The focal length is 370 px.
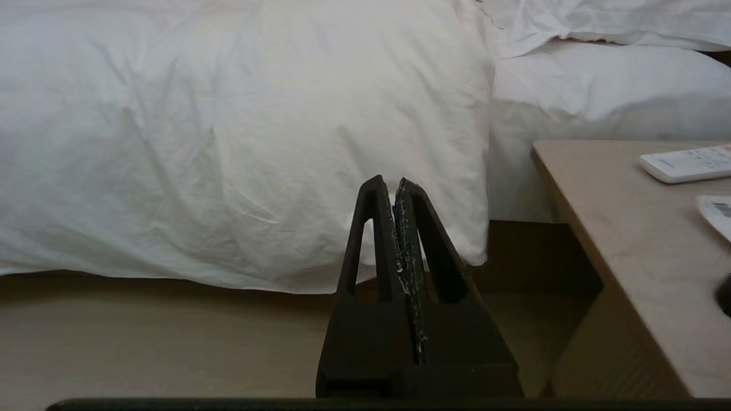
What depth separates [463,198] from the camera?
485 millimetres

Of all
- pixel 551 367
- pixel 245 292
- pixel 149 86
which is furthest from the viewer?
pixel 245 292

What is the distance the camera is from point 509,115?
0.535m

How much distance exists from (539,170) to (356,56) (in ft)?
0.935

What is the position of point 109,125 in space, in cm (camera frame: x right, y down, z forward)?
(-39.7, -12.2, 56.2)

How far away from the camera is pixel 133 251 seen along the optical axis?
633mm

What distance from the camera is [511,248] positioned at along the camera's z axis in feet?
2.694

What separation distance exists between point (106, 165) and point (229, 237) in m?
0.221

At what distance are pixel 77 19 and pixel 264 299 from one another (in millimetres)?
642

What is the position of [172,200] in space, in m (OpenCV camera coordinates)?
(-0.316, -0.007, 0.594)

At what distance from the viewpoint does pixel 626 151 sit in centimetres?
49.7

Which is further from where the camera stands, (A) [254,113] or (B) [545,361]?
(B) [545,361]

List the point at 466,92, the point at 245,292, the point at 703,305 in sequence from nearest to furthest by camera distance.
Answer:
the point at 703,305
the point at 466,92
the point at 245,292

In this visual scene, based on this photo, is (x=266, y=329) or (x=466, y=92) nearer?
(x=466, y=92)

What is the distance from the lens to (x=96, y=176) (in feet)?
1.920

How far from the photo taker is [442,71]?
1.558ft

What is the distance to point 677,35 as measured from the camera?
598 mm

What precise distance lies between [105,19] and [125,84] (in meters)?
0.171

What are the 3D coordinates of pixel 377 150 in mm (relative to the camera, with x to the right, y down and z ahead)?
(12, -69, 471)

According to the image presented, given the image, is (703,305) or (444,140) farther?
(444,140)

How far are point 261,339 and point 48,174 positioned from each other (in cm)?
48.7

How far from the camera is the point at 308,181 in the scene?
1.571 ft

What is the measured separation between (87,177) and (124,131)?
0.341ft
